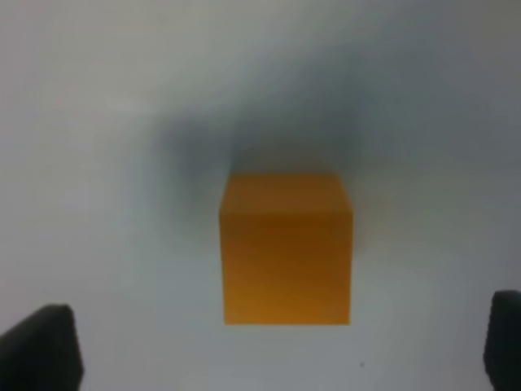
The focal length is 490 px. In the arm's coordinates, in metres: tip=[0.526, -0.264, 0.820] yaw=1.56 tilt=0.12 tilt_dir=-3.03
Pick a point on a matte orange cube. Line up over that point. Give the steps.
Matte orange cube: pixel (286, 248)
Going straight down, the gripper lands at: (275, 272)
Error right in the picture ≈ 0.004 m
Error up in the picture ≈ 0.008 m
Picture right, in the arm's axes = (cos(yaw), sin(yaw)) = (cos(1.56), sin(1.56)) = (0.011, 1.000)
Picture up, in the arm's axes = (-sin(yaw), cos(yaw)) = (-1.000, 0.011)
Move = error right × picture right + error up × picture up = 0.004 × (0.011, 1.000) + 0.008 × (-1.000, 0.011) = (-0.008, 0.004) m
Goal = tip + move = (0.526, -0.264) + (-0.008, 0.004) = (0.518, -0.260) m
Distance to move = √((-0.008)² + 0.004²) = 0.009 m
Already lined up (within 0.02 m)? 0.009 < 0.02, so yes
